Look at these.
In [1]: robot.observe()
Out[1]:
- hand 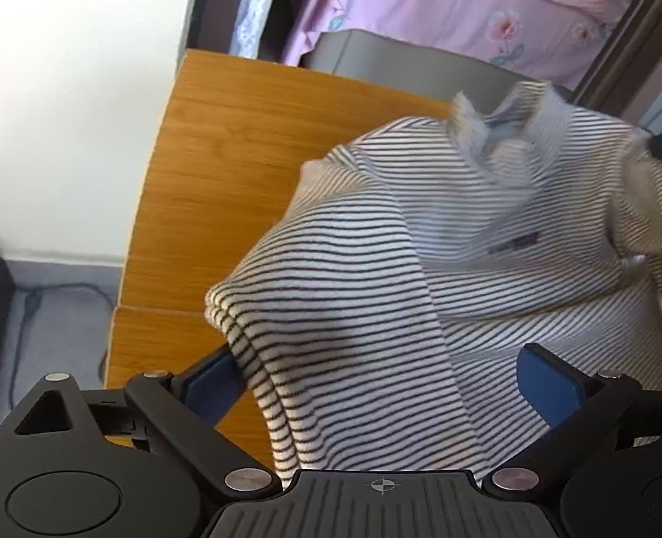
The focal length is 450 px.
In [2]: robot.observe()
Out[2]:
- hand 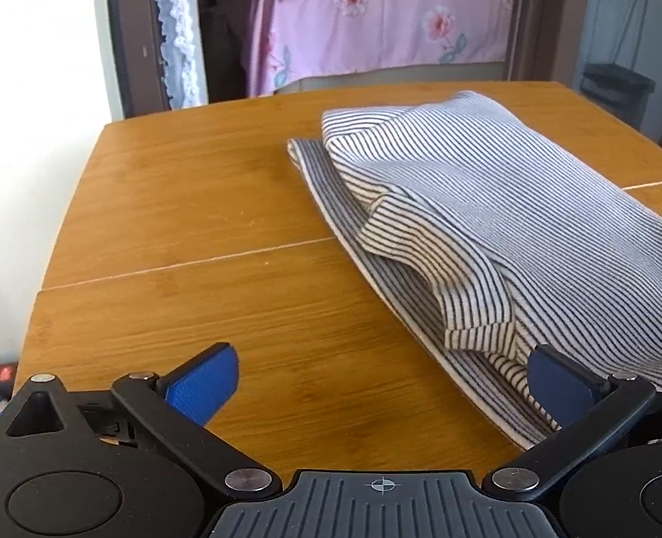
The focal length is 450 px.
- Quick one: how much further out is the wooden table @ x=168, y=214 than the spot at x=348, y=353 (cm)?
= 9.2
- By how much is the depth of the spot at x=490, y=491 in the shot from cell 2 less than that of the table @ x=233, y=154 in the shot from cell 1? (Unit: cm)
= 23.5
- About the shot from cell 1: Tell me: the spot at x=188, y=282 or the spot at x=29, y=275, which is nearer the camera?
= spot at x=188, y=282
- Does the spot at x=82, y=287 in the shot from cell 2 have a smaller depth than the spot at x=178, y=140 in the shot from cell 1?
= yes
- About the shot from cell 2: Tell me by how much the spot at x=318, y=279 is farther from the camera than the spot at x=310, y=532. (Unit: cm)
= 20.3
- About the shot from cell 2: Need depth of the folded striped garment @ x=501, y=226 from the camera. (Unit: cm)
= 24.2
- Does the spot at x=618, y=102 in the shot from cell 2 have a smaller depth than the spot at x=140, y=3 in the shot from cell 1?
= no
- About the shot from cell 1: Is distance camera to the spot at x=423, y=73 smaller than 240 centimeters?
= yes
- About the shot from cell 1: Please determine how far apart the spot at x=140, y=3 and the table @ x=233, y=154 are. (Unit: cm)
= 27.8
